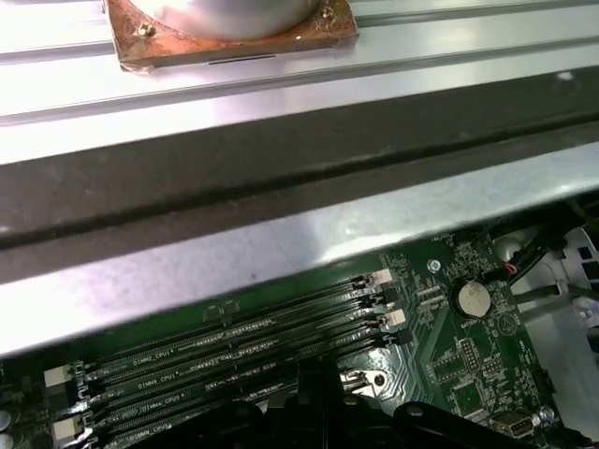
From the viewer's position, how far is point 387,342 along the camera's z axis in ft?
0.594

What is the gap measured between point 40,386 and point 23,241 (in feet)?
0.533

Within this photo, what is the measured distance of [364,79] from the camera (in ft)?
0.847

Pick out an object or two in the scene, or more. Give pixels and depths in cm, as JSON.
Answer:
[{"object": "coin battery", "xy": [472, 300], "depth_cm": 20.3}]

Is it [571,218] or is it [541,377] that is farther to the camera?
[571,218]

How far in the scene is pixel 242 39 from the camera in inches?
9.28

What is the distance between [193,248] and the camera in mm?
40

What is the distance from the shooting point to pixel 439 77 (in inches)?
10.67

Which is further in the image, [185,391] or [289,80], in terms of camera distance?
[289,80]

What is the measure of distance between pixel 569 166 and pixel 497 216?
14 millimetres

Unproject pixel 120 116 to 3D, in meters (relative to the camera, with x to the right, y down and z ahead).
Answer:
(-0.104, -0.066, 0.217)

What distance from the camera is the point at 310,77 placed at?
0.251m

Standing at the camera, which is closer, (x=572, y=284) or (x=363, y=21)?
(x=572, y=284)

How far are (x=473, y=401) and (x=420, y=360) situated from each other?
0.036 meters

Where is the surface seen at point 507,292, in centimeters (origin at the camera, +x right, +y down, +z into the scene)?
(12.3, 3.7, 21.6)

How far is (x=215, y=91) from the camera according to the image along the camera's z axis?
23.4cm

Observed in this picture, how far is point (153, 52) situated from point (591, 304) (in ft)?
1.033

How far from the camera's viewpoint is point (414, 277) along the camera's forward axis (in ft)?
0.675
